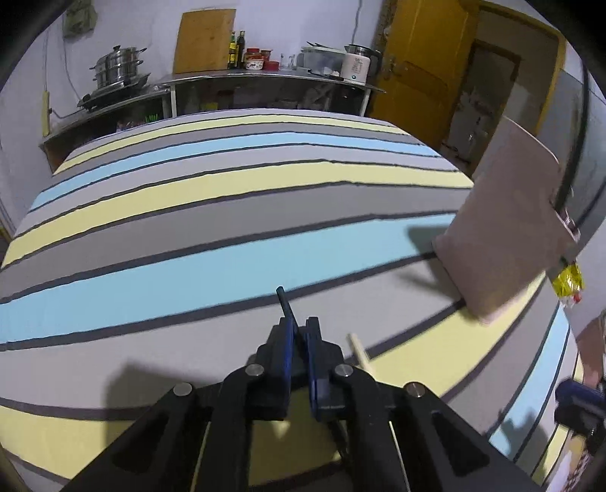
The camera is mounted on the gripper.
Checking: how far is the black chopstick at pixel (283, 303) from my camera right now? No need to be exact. 14 cm
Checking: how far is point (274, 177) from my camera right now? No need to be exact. 22 cm
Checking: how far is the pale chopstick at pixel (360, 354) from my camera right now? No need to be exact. 12 cm
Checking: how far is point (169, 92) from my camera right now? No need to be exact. 68 cm
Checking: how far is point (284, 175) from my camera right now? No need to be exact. 23 cm
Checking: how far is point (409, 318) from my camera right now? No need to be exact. 14 cm
